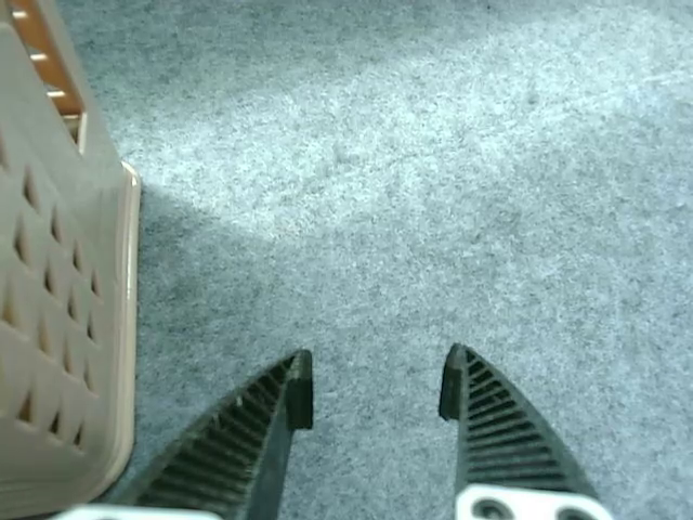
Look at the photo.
The z-distance from the camera to pixel x=626, y=345 is 23 cm.
In this image, the depth of pixel x=239, y=109 is roughly 28 cm.
Between pixel x=552, y=205 and pixel x=520, y=320, the lens is nearest to pixel x=520, y=320.
Pixel x=132, y=320 has a depth from the camera of 22 cm.
